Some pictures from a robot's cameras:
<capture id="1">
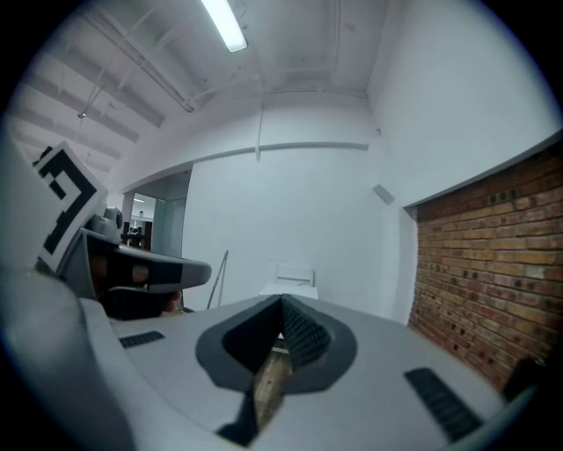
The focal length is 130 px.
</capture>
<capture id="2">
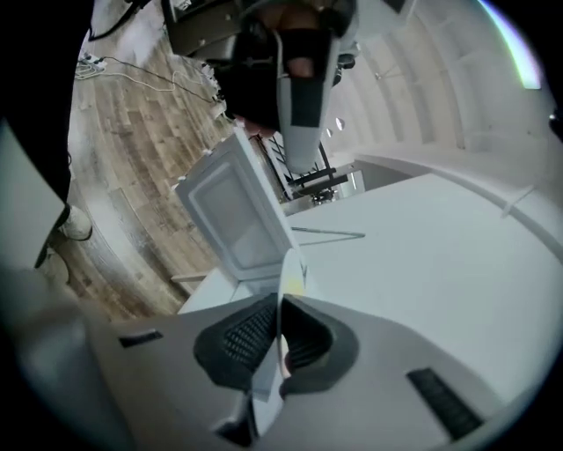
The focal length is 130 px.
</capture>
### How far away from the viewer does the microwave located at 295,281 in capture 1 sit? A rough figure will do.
Around 4 ft

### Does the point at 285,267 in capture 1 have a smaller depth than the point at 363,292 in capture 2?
No

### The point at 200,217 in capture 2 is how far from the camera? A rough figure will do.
Around 1 ft

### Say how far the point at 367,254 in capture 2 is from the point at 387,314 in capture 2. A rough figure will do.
Around 1 ft

